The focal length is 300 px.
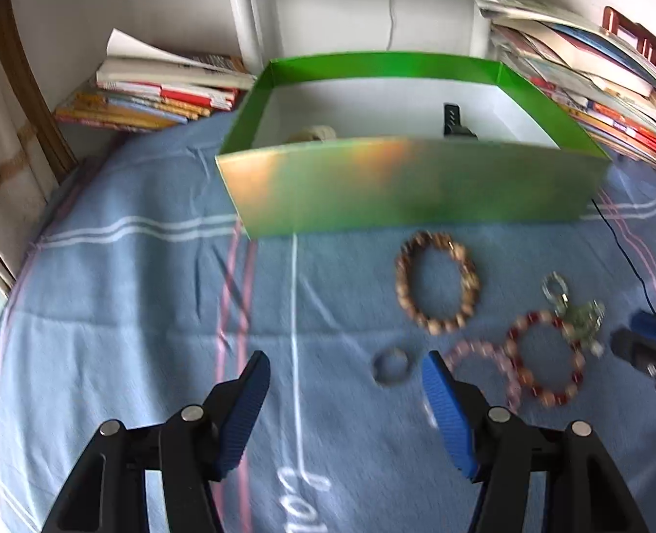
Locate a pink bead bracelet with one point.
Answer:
[486,359]

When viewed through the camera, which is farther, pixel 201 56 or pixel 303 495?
pixel 201 56

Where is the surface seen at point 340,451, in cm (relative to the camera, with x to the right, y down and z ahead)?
(0.5, 9.0, 12.6)

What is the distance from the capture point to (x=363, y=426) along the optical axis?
133 millimetres

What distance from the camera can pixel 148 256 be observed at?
211mm

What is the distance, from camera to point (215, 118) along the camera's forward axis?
33.3 cm

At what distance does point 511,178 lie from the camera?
160 mm

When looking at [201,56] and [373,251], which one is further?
[201,56]

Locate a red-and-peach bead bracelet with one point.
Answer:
(545, 359)

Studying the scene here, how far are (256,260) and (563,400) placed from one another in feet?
0.705

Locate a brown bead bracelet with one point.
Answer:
[437, 281]

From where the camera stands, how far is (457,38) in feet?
1.194

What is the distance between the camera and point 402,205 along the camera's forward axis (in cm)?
18.6

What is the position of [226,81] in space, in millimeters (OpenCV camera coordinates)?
(-133, -237, 316)

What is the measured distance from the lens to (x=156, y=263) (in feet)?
0.678

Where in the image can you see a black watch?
(457, 123)

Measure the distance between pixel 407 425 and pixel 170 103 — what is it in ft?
1.412

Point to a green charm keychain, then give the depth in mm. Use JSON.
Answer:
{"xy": [579, 315], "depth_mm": 146}

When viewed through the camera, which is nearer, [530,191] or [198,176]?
[530,191]

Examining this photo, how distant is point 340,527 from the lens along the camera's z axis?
0.102m

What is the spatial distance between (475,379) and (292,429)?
10.0 cm

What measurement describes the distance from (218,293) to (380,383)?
116 mm

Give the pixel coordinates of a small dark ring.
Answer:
(392,367)
